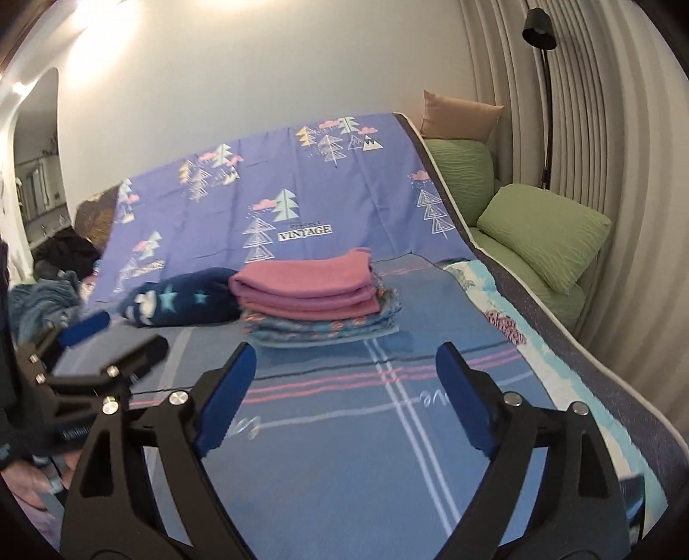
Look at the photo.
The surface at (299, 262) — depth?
409 millimeters
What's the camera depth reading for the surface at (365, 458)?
210 millimeters
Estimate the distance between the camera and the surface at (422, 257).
705 millimeters
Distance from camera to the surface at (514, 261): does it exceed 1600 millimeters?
nope
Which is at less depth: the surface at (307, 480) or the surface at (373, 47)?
the surface at (307, 480)
